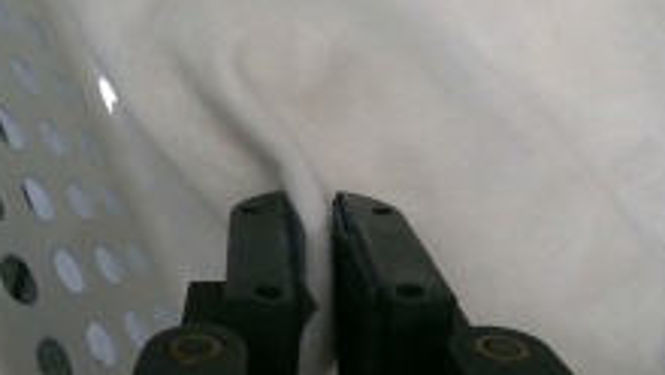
the point at 515,134 distance from lens = 15.0 centimeters
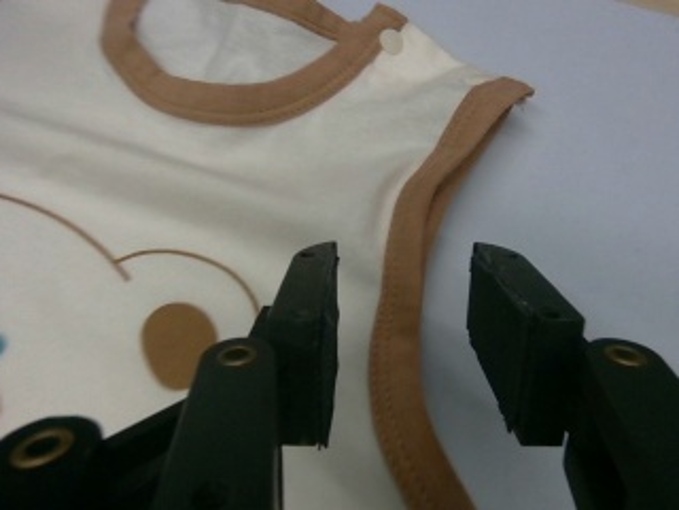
the point at 317,381 distance from lens = 7.1 centimeters
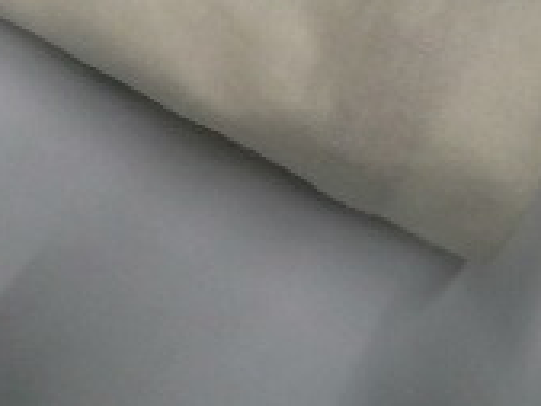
the point at 513,139 distance from lens = 10.4 centimeters
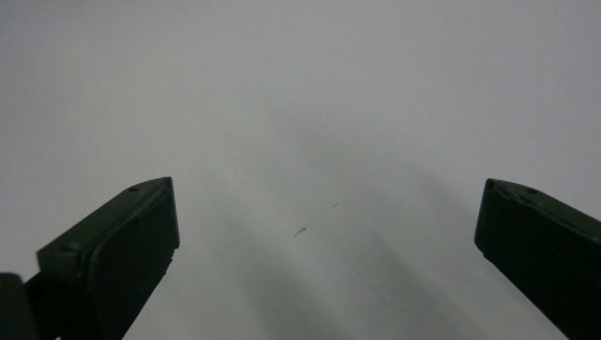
the point at 564,129 distance from lens = 14.8 centimeters
